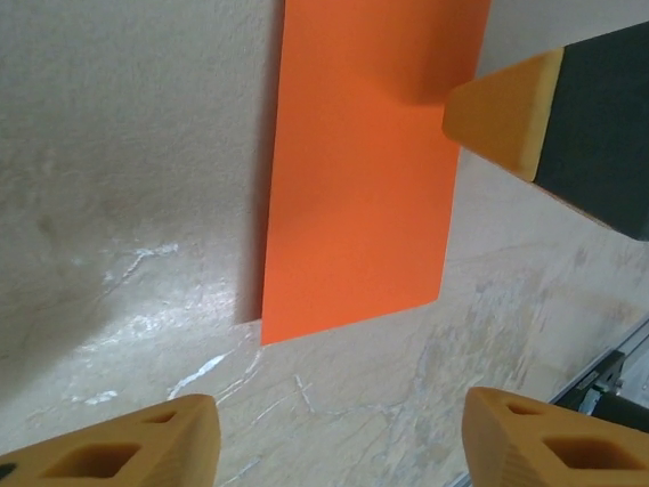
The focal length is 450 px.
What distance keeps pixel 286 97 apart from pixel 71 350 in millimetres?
86

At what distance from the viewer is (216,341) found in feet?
0.43

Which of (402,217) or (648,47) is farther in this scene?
(402,217)

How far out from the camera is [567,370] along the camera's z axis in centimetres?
37.6

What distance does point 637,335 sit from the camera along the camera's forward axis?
1.717ft

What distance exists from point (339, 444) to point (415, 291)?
0.237 feet

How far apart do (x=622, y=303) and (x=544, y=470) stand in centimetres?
46.7

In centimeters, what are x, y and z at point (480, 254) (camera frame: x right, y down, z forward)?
(7.9, 0.6, 22.3)

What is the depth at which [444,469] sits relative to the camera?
10.28 inches

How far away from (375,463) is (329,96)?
0.551 ft

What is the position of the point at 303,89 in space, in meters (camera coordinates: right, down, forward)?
(-0.006, -0.045, 0.130)

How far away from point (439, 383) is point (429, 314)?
4.8 cm

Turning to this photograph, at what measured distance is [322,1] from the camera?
126 millimetres

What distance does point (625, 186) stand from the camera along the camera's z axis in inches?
4.47

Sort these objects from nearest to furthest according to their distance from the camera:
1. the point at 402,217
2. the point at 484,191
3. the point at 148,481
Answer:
the point at 148,481 → the point at 402,217 → the point at 484,191

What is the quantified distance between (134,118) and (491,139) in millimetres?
98

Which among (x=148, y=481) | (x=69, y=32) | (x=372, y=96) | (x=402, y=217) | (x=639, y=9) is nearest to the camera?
(x=148, y=481)

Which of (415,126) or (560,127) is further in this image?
(415,126)

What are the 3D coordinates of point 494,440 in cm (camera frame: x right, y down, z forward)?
(3.0, 3.5, 7.7)

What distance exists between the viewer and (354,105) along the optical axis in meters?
0.14

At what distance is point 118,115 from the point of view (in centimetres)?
10.0

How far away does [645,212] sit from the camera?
113 mm

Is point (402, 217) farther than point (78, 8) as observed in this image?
Yes
